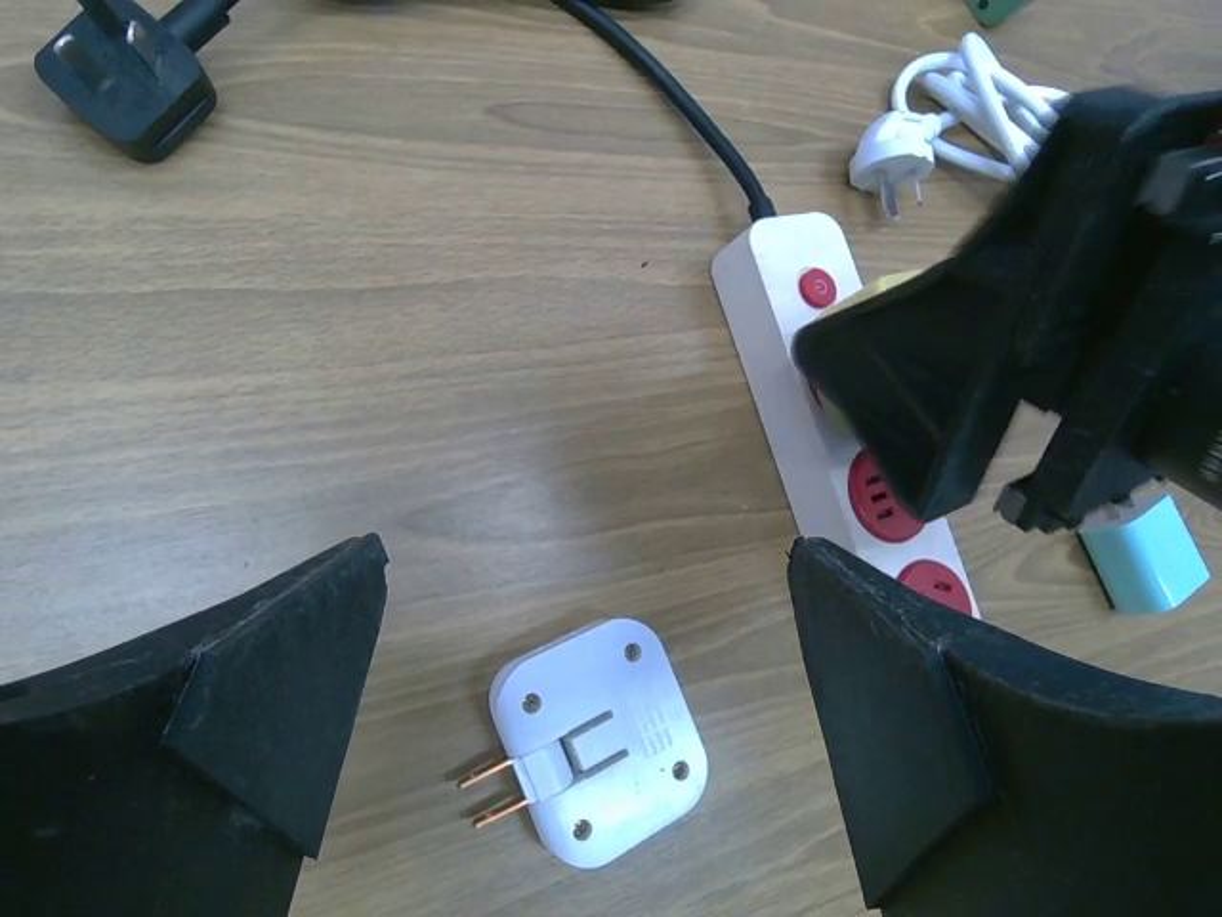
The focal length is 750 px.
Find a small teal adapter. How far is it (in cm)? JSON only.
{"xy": [1146, 554], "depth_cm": 32.4}
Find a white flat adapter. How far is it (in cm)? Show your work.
Location: (596, 742)
Endpoints: (530, 651), (622, 853)
Apparent span = √((622 − 530)² + (853 − 651)²) = 222 px
Physical span ≈ 6.6 cm
Depth = focal length × physical span / apparent span = 750 × 6.6 / 222 = 22.3 cm
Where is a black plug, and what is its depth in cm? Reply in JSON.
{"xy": [132, 79], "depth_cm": 20.9}
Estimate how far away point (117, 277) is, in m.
0.217
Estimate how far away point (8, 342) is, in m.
0.203
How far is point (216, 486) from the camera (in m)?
0.215
